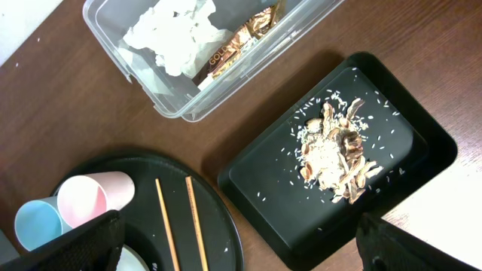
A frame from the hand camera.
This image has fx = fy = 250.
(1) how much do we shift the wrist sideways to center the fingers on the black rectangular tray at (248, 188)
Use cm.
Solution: 1.4 centimetres right.
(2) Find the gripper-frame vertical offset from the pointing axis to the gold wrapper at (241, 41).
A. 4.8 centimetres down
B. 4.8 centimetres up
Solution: B
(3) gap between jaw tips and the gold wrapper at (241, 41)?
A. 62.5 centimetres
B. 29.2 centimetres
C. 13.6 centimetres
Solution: B
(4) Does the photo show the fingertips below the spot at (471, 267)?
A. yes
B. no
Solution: B
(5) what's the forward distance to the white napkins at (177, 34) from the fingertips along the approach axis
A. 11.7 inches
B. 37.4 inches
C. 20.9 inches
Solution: A
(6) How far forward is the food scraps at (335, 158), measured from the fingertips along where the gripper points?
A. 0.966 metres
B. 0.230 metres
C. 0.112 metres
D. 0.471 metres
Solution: B
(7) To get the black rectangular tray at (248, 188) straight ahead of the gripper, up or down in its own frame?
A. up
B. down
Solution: B
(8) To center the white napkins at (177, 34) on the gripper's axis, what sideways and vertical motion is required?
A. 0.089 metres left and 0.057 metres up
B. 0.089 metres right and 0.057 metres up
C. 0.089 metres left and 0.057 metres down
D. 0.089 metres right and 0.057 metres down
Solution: A
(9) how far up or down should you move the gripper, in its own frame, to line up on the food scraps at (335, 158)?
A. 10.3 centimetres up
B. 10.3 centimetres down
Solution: B
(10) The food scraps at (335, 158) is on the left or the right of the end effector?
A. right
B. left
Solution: A
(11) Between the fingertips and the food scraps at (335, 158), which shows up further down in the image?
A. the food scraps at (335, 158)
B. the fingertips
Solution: B
